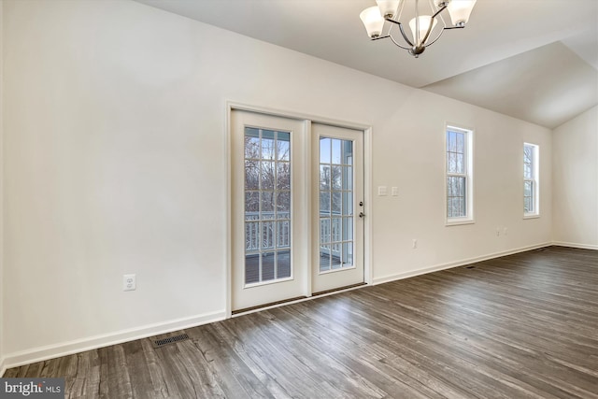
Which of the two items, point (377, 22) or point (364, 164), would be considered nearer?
point (377, 22)

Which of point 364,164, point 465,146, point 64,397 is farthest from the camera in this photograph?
point 465,146

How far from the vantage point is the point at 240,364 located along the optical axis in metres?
2.08

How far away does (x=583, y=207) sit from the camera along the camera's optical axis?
21.4 ft

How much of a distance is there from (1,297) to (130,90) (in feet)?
5.53

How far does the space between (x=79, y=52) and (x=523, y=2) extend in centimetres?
341

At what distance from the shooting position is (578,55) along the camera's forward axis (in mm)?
4062

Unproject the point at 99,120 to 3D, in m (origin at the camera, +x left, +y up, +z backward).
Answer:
(1.51, 0.60, -2.34)

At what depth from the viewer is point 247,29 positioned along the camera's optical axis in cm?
284

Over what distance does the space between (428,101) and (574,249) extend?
15.9 ft

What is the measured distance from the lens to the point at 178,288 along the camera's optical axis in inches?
104

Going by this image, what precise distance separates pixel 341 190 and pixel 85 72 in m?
2.67

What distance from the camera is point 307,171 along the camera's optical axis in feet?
11.0

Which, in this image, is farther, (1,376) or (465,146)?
(465,146)

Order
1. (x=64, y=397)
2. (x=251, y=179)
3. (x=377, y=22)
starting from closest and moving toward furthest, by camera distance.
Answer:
(x=64, y=397), (x=377, y=22), (x=251, y=179)

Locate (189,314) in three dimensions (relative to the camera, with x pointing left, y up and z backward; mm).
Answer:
(956, -1001, -2688)

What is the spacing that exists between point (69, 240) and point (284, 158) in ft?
6.46

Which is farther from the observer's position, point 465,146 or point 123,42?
point 465,146

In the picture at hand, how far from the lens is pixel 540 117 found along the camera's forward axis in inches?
243

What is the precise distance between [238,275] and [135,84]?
1.88 meters

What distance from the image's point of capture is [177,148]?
8.62 feet

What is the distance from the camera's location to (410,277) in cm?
422

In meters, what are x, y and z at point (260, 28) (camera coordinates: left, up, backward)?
(0.35, 1.56, -2.82)
